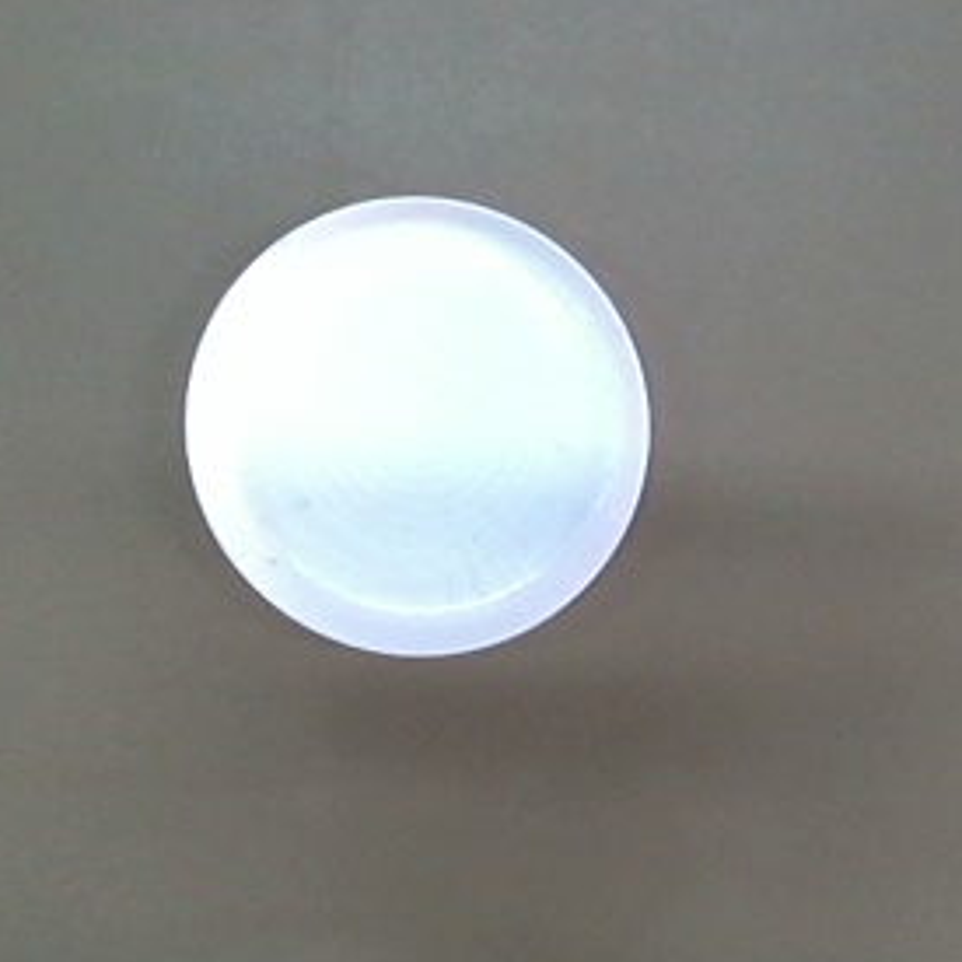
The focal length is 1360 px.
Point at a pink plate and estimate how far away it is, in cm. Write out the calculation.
Location: (414, 421)
Opposite edges: (187, 426), (652, 426)
Size in the image = 652 − 187 = 465 px
Actual size ≈ 18.6 cm
Distance from the camera = focal length × actual size / size in the image = 1360 × 18.6 / 465 = 54.4 cm
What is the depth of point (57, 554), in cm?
56.4
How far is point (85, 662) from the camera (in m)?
0.573
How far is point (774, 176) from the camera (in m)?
0.540
